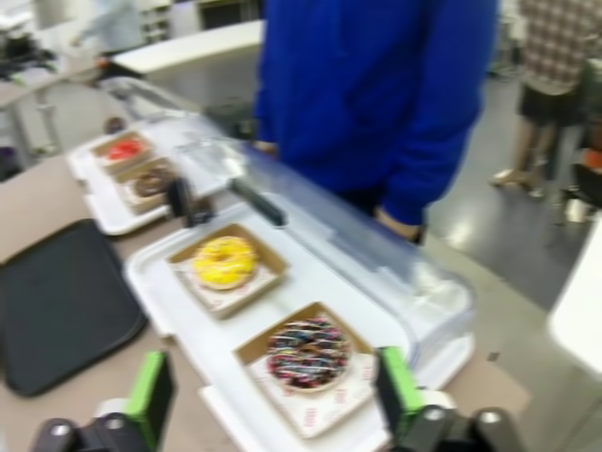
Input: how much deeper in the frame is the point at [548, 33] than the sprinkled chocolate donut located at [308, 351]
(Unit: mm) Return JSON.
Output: {"answer_mm": 1028}
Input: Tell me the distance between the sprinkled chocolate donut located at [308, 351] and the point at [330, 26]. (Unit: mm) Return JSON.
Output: {"answer_mm": 437}
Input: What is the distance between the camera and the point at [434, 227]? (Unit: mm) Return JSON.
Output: {"answer_mm": 1942}
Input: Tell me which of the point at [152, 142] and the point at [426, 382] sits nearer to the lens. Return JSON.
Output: {"answer": "point at [426, 382]"}
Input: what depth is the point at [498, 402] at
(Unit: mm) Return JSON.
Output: {"answer_mm": 393}
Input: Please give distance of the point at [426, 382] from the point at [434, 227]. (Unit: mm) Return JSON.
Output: {"answer_mm": 1650}
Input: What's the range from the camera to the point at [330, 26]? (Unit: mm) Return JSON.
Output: {"answer_mm": 493}
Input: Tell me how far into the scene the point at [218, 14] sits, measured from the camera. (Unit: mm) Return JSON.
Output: {"answer_mm": 3709}
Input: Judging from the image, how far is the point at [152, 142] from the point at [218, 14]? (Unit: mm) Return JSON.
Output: {"answer_mm": 3556}
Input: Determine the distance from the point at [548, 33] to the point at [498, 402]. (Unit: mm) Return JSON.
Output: {"answer_mm": 1885}
